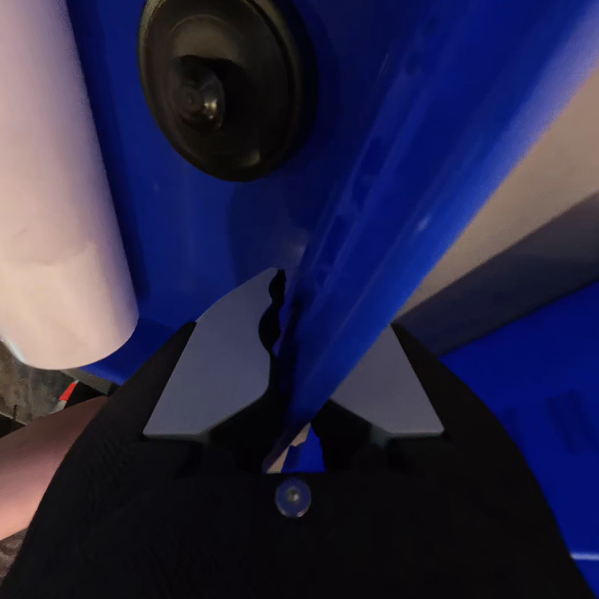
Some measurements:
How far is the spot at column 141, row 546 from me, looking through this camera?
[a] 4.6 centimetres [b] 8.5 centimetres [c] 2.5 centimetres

a

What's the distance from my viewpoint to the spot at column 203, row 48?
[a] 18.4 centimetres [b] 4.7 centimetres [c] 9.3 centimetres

c

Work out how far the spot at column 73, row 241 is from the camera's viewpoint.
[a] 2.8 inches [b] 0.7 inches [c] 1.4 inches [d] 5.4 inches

d

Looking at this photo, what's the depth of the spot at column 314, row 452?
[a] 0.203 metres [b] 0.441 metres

a

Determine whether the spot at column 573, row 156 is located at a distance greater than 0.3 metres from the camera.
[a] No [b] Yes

a

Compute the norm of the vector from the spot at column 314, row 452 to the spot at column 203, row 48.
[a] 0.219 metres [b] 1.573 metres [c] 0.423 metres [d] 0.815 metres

a

